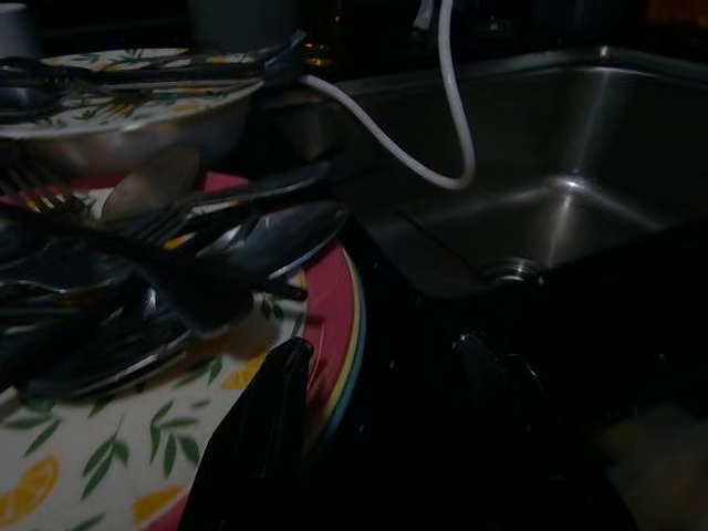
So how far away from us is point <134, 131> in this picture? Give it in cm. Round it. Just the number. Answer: 22
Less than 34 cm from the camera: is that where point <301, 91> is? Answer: nope
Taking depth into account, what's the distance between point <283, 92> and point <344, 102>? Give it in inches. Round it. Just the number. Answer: 3
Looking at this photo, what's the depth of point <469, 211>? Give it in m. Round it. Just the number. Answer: 0.63
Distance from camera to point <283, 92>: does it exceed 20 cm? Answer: yep
